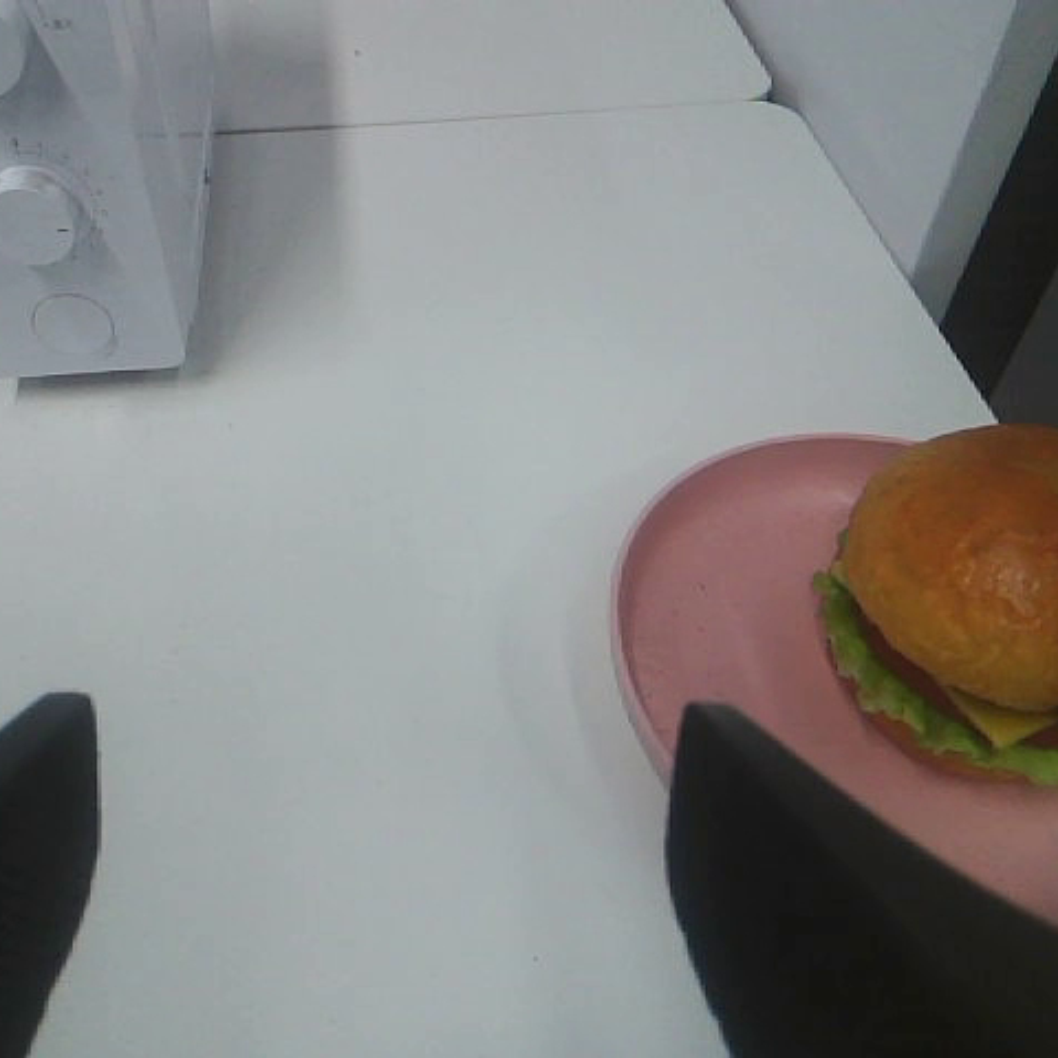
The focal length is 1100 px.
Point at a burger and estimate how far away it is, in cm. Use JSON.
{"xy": [968, 602], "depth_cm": 33.8}
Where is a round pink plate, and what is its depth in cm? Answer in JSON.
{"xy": [721, 598], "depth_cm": 42.4}
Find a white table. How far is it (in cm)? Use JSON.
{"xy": [391, 508], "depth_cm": 46.6}
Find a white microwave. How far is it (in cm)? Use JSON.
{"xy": [84, 199], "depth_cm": 44.8}
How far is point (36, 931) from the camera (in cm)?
10.0
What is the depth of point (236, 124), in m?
0.677
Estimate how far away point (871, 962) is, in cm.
7.9
